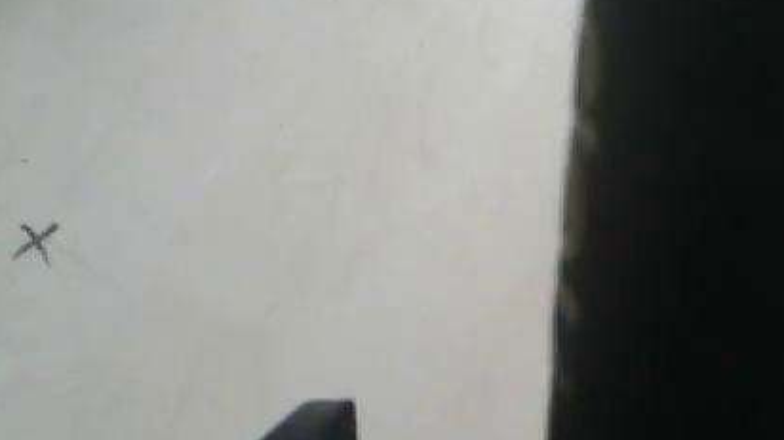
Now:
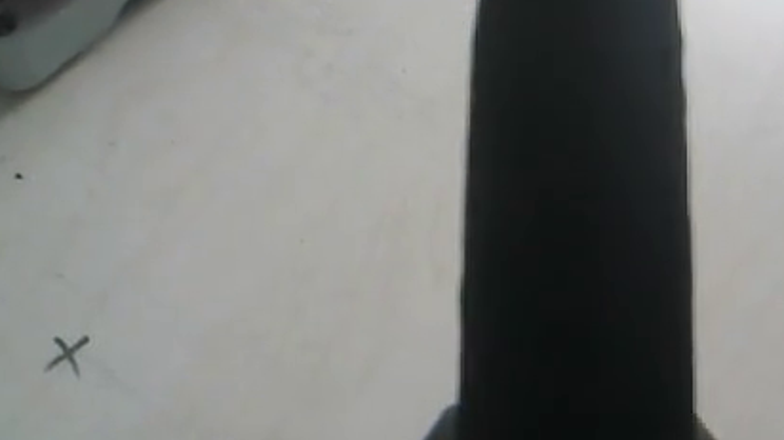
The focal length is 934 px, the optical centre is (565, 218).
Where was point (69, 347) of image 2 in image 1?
[37, 234]
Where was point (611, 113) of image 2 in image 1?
moved
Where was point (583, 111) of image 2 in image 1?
moved
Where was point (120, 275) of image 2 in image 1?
[88, 160]
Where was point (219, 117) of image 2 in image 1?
out of view
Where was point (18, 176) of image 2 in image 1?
out of view
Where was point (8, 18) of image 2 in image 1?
out of view
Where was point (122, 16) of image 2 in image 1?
out of view
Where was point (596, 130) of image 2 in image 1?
moved
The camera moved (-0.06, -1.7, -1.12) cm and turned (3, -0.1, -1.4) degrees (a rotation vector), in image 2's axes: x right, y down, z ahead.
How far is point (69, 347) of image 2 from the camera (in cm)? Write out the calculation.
Same point in image 1: (37, 234)
Lens distortion: small
Corrected for the turn = (37, 234) rotated by (-3, 0.1, 1.4) degrees = (37, 270)
Parallax in y = 270 - 347 = -77 px
Pixels from centre = 270 - 218 = 52 px
Depth = (focal length * move down - pixels from centre * move ahead) / parallax = (934 * (-1.7) - 52 * (-1.12)) / (-77) = (-1587.8 - (-58.24)) / (-77) = -1529.56 / (-77) = 19.9 cm
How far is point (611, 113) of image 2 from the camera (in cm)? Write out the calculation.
Same point in image 1: it moved, so can't triangulate
Estimated depth ≈ 7.5 cm
